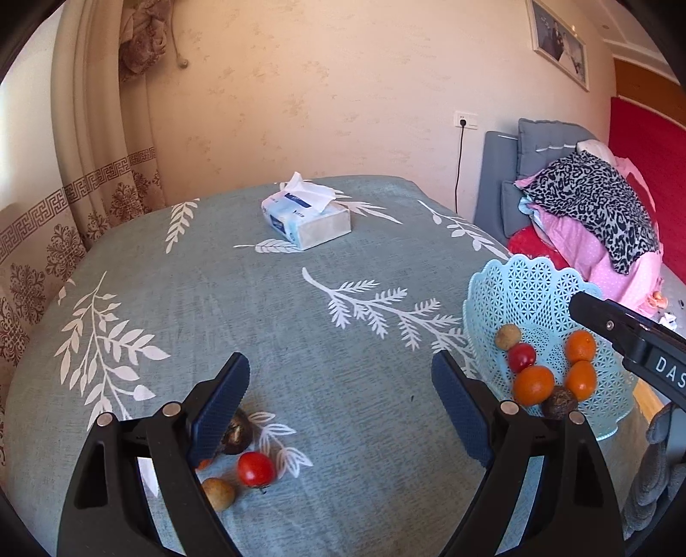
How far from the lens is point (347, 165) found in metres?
1.125

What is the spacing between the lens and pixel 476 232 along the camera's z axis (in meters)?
0.402

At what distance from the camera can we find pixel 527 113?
45.42 inches

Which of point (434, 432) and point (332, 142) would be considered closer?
point (434, 432)

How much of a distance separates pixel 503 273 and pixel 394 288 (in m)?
0.128

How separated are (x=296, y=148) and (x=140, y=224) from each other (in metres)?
0.776

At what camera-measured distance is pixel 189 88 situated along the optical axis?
0.711m

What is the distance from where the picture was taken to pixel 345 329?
0.846ft

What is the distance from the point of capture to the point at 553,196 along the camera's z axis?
1.006 metres

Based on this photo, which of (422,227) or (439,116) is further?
(439,116)

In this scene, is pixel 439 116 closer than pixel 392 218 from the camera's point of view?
No

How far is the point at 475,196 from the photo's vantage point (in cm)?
142.6

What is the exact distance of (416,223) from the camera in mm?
429

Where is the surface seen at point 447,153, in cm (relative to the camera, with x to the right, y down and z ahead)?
(58.1, -70.1, 122.2)

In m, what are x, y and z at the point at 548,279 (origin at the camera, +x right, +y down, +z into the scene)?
(0.245, -0.004, 0.240)

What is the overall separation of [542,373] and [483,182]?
1527 millimetres

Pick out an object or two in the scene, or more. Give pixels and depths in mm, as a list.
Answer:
- dark fruit (236,433): 150 mm
- tan fruit (219,494): 116 mm
- tablecloth (343,257): 350 mm
- red tomato-like fruit (256,469): 135 mm
- tissue box (307,219): 348 mm

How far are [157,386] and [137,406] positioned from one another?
3.1 centimetres
